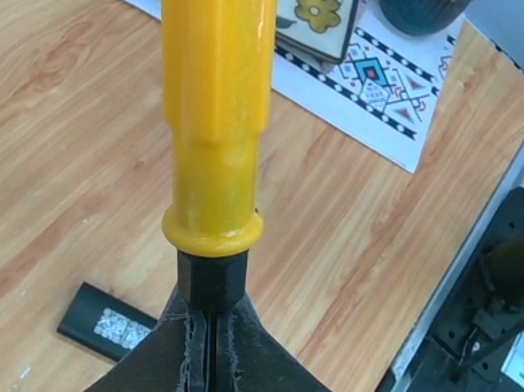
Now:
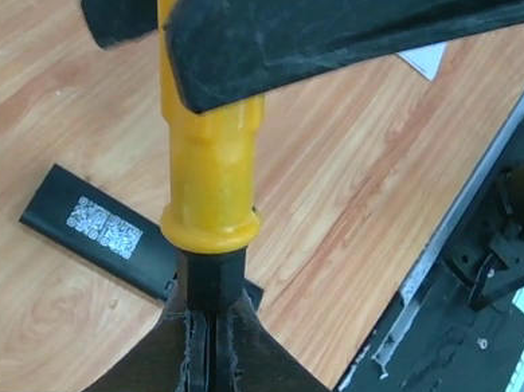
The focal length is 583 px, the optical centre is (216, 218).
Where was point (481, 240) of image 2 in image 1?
[466, 317]
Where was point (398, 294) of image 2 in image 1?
[390, 371]
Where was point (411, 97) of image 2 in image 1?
[395, 190]
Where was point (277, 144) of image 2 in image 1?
[272, 245]
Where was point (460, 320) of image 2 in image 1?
[450, 391]
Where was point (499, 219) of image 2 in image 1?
[482, 296]
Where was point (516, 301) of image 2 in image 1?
[505, 370]
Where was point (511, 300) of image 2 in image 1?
[499, 369]
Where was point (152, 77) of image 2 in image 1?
[162, 199]
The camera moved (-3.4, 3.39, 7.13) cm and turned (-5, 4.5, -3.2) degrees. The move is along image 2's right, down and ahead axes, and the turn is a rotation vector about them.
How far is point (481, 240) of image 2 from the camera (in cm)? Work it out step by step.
In image 1: (466, 317)
Lens distortion: small
Without the rotation = (466, 317) rotated by (5, -4.5, 3.2) degrees = (407, 275)
Disparity in x = 407 - 481 = -74 px
Pixels from centre = 407 - 216 = 191 px
Depth = (focal length × move right - pixels from centre × move ahead) / disparity = (583 × (-3.4) - 191 × 7.13) / (-74) = (-1982.2 - 1361.83) / (-74) = -3344.03 / (-74) = 45.2 cm
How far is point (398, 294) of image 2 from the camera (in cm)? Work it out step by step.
In image 1: (390, 371)
Lens distortion: small
Without the rotation = (390, 371) rotated by (5, -4.5, 3.2) degrees = (331, 323)
Disparity in x = 331 - 398 = -67 px
Pixels from centre = 331 - 216 = 115 px
Depth = (focal length × move right - pixels from centre × move ahead) / disparity = (583 × (-3.4) - 115 × 7.13) / (-67) = (-1982.2 - 819.95) / (-67) = -2802.15 / (-67) = 41.8 cm
